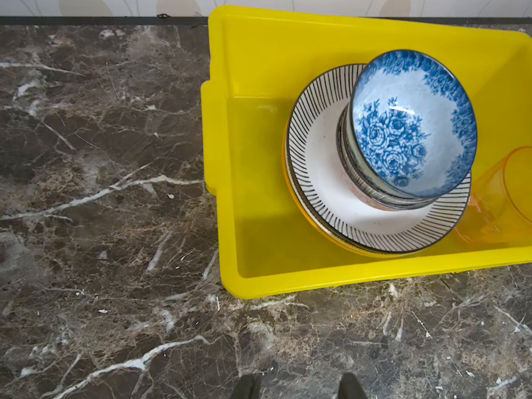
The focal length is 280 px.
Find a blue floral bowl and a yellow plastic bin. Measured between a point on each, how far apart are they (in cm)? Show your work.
Blue floral bowl: pixel (407, 139), depth ≈ 27.3 cm
Yellow plastic bin: pixel (271, 49), depth ≈ 28.3 cm
Gap in the image plane ≈ 16.2 cm
Depth gap = 28.3 - 27.3 = 1.0 cm
Total distance = sqrt(gap in the image plane^2 + depth gap^2) = sqrt(16.2^2 + 1.0^2) = 16.2 cm
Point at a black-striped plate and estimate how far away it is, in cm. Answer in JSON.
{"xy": [374, 231], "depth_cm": 28.6}
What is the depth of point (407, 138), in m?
0.27
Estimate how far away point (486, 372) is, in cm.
30.7
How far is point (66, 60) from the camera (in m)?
0.31
